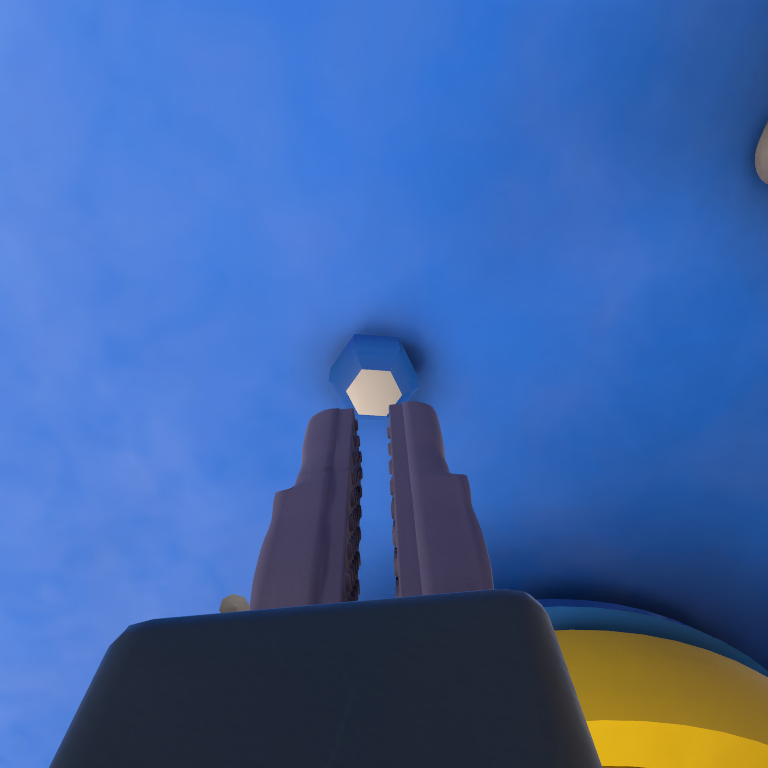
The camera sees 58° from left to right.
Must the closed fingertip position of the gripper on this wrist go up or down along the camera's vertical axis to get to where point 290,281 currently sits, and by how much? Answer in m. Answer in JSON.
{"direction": "up", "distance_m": 0.047}

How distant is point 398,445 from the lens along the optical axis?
0.144m

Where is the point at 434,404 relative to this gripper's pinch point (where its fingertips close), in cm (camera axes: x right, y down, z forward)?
(2.0, -0.6, 7.6)

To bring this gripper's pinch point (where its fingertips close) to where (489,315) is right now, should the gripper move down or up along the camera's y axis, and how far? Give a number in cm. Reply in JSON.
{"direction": "up", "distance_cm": 3.6}

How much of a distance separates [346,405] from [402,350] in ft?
0.085

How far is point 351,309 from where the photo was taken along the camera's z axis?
231mm

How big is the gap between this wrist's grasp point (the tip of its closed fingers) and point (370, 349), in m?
0.060

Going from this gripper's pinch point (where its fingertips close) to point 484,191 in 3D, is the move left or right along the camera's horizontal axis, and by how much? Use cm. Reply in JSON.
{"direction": "right", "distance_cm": 3.4}

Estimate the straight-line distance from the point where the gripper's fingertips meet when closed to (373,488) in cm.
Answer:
9.2

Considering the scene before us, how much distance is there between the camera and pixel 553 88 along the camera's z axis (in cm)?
20.8

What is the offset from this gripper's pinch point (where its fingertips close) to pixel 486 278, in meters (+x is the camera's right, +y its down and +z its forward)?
(0.036, -0.048, 0.060)

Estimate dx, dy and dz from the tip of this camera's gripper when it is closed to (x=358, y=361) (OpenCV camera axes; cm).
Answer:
(-0.6, -2.0, 5.2)

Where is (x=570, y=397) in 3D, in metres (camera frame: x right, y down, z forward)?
(0.066, 0.005, 0.245)

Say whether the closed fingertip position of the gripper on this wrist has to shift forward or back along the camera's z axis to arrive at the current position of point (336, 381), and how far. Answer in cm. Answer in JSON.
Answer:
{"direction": "forward", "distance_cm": 5.6}

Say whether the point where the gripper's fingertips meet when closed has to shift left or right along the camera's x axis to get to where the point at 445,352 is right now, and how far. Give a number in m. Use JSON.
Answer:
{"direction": "right", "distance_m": 0.023}

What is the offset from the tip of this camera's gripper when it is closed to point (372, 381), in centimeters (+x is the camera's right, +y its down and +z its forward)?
(-0.1, -1.4, 5.1)

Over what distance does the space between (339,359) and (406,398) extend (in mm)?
26

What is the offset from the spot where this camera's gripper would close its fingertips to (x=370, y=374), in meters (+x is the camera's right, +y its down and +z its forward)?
(-0.002, -0.016, 0.050)

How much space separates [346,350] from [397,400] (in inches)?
0.98

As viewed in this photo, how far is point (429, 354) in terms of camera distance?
238 mm
